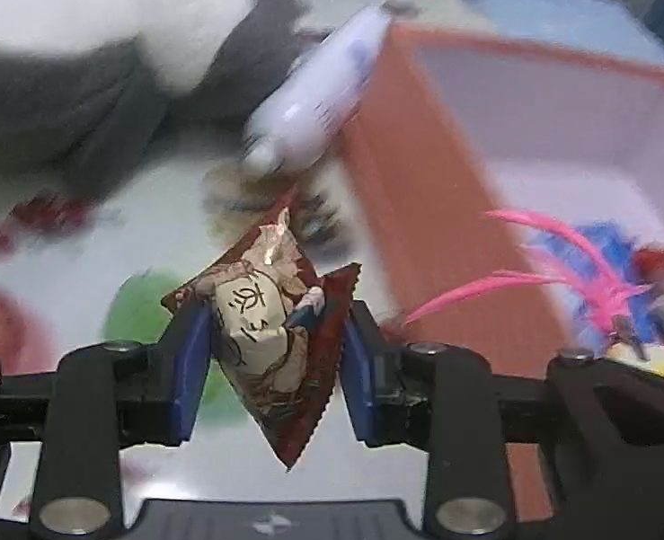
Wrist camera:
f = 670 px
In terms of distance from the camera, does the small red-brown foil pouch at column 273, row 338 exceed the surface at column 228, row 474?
No.

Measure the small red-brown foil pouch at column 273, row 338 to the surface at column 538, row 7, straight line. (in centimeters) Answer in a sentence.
A straight line from the small red-brown foil pouch at column 273, row 338 to the surface at column 538, row 7 would be 86 cm long.

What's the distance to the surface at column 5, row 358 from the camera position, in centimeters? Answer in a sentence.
The distance from the camera to the surface at column 5, row 358 is 33 cm.

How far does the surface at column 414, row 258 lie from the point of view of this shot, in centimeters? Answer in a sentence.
The range from the camera to the surface at column 414, row 258 is 42 cm.

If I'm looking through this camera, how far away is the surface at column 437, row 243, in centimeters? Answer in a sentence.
The distance from the camera to the surface at column 437, row 243 is 39 cm.

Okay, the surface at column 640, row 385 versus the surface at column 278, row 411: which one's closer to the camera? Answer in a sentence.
Comparing the surface at column 640, row 385 with the surface at column 278, row 411, the nearer to the camera is the surface at column 640, row 385.

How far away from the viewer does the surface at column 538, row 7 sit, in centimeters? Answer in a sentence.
From the look of it, the surface at column 538, row 7 is 87 cm from the camera.

